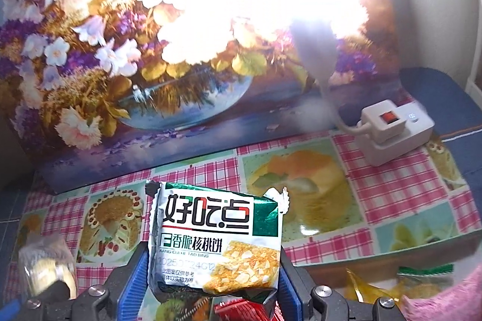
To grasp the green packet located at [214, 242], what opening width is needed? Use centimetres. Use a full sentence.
Measured across, the green packet located at [214, 242] comes to 6.0 cm.
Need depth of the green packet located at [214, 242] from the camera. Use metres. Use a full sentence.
Relative to the camera, the green packet located at [214, 242] sits at a depth of 0.100 m.
